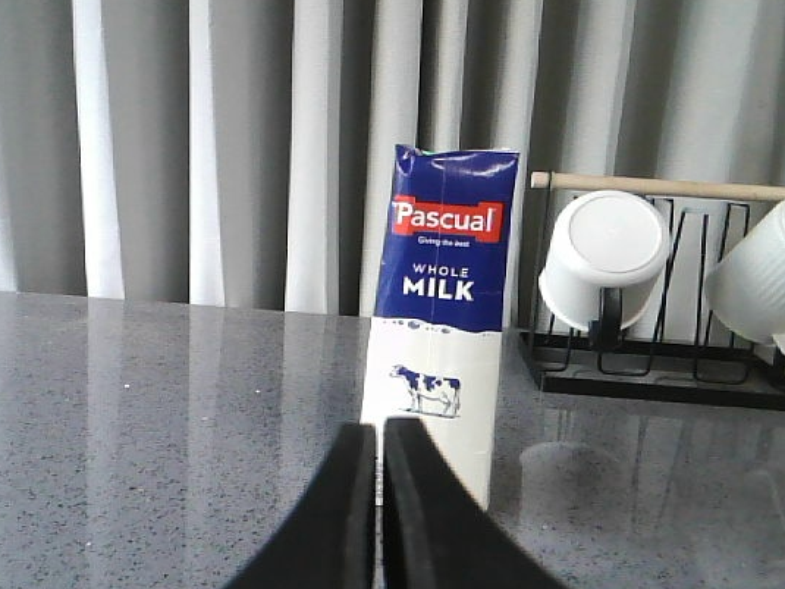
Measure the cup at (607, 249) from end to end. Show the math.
Physical size ≈ 11.6 cm
Edge pixels: (575, 327), (630, 195)
Size in the image = sqrt((630 - 575)^2 + (327 - 195)^2) = 143 px
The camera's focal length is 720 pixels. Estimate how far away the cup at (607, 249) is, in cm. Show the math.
Distance from the camera = focal length * physical size / size in the image = 720 * 11.6 / 143 = 58.4 cm
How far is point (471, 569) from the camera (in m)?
0.072
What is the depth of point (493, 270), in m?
0.371
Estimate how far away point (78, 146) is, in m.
0.801
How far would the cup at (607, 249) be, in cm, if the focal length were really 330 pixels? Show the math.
Distance from the camera = focal length * physical size / size in the image = 330 * 11.6 / 143 = 26.8 cm
